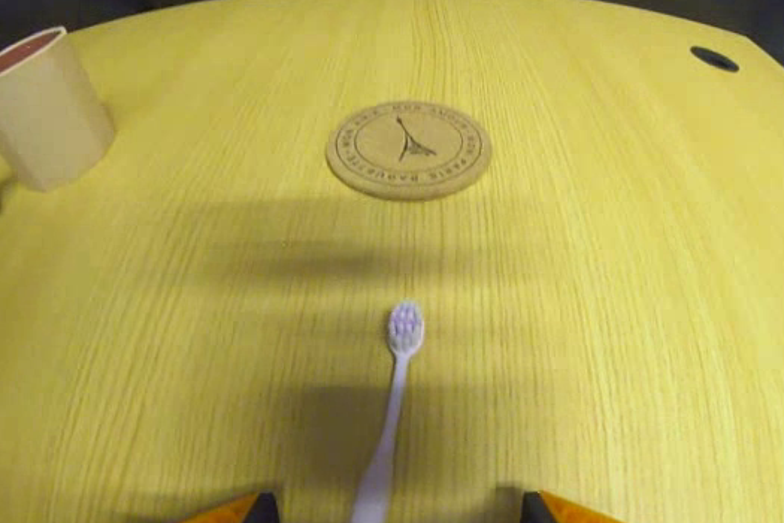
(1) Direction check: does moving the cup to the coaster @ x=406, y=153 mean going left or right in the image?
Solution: right
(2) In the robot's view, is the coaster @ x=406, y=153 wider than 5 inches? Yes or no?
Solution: no
